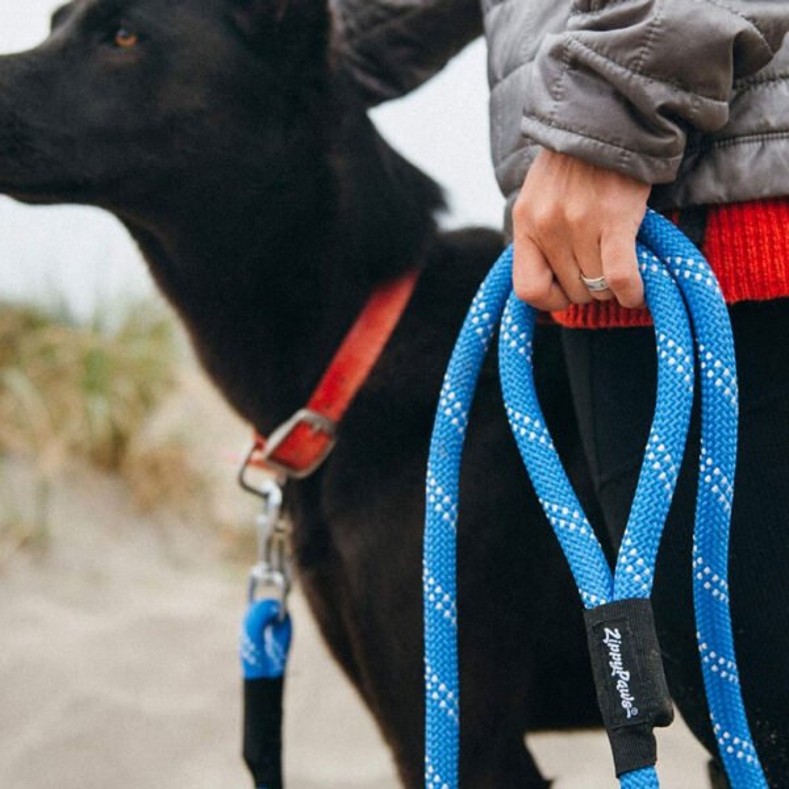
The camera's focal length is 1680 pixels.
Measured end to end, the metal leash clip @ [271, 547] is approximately 8.9 cm.
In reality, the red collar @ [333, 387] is 2.3 cm wide.
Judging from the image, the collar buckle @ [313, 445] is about 5.1 cm long.
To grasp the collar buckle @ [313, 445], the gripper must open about 3.5 cm.
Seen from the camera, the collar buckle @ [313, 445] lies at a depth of 105.7 cm.
